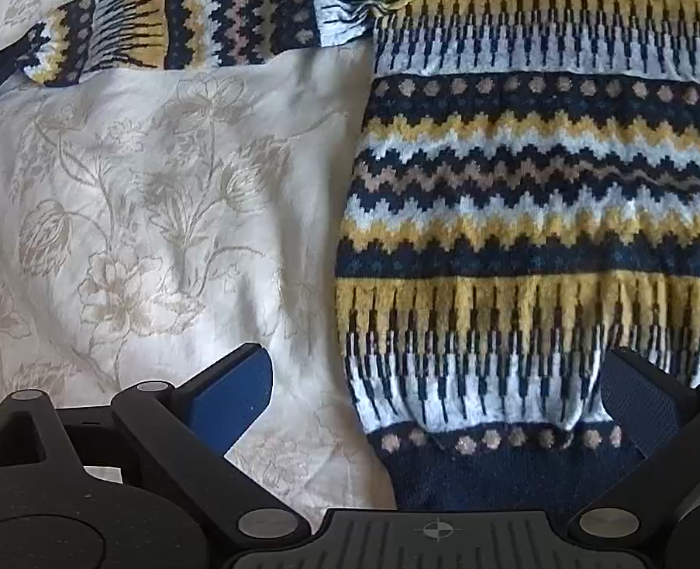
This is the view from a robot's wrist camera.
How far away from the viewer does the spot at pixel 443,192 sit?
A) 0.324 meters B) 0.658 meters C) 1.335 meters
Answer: A
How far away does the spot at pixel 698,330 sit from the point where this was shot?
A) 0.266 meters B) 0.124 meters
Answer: A
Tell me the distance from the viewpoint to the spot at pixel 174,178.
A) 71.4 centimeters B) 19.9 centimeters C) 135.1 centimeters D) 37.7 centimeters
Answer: D
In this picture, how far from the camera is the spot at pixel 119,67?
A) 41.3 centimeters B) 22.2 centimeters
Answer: A
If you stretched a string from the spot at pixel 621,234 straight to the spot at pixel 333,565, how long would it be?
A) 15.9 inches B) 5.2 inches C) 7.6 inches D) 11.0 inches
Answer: D
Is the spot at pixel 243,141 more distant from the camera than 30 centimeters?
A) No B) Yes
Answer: B
